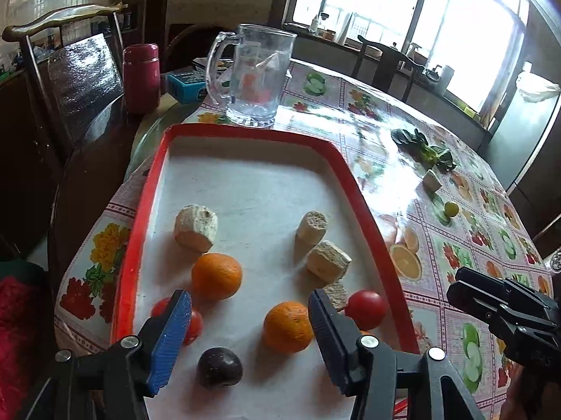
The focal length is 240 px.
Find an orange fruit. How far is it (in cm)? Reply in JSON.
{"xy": [216, 274], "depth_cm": 15.1}
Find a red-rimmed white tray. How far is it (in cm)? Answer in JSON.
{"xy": [260, 179], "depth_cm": 25.9}
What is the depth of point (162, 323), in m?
0.09
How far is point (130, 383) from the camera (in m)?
0.05
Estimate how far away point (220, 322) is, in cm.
16.1
